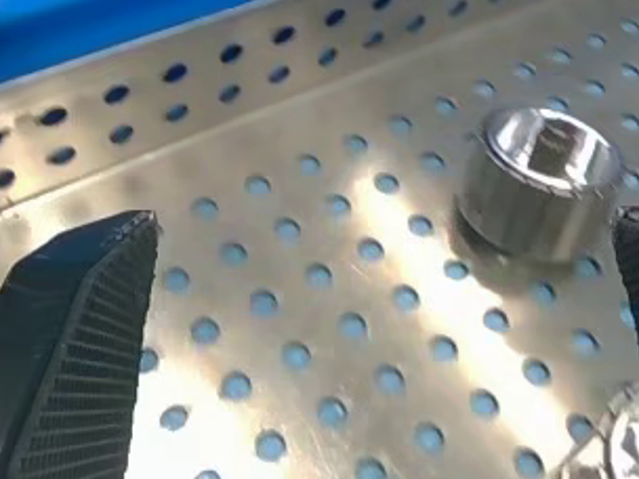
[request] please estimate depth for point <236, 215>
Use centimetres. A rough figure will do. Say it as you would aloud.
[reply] Twenty-two centimetres.
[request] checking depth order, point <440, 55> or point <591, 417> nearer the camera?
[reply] Point <591, 417>.
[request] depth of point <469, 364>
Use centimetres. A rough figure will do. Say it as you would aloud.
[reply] Twenty centimetres.
